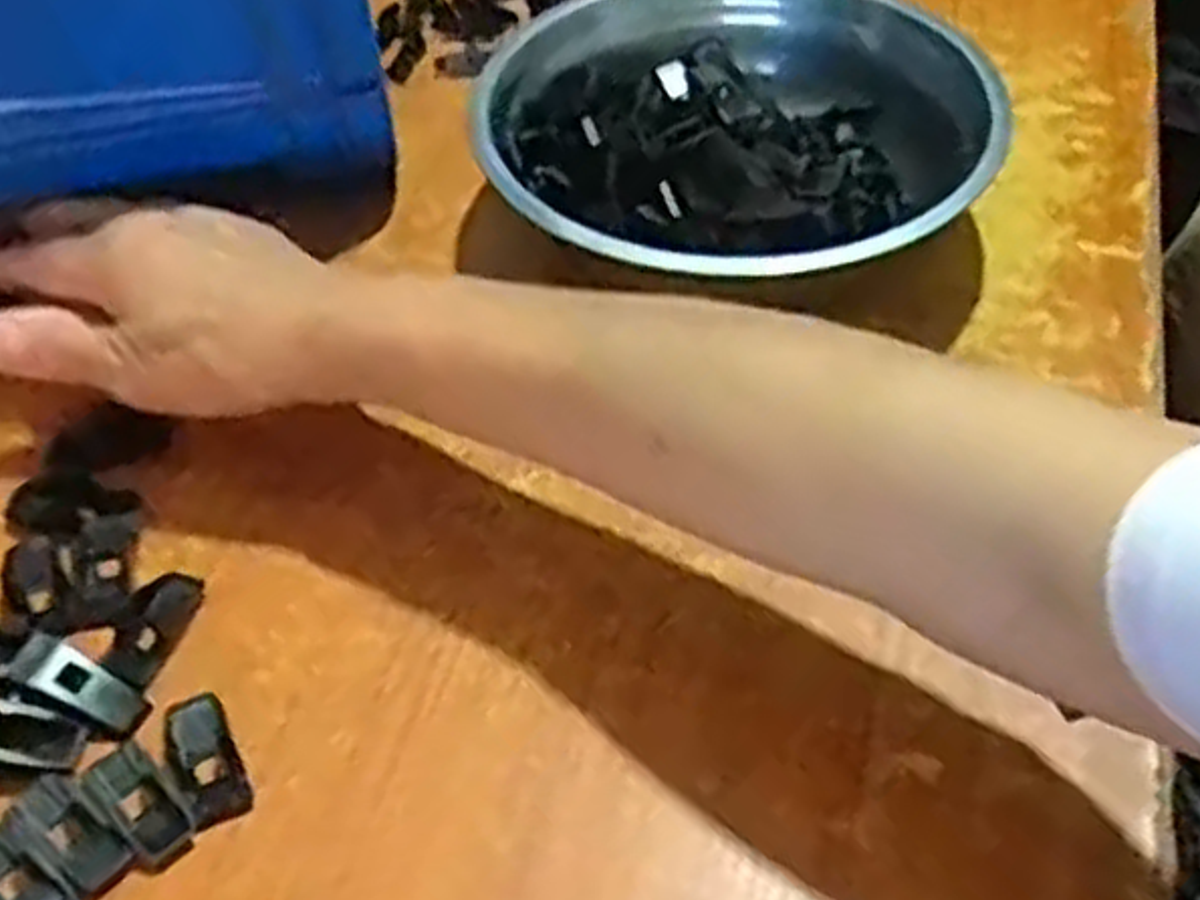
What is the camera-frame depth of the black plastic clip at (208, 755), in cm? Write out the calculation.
Edges: (182, 702), (226, 823)
Physical size parallel to the image plane ≈ 3.8 cm
Size in pixels = √((226 − 182)² + (823 − 702)²) = 129 px
Focal length ≈ 1390 px
Depth = focal length × physical size ÷ size in pixels = 1390 × 3.8 ÷ 129 = 40.9 cm
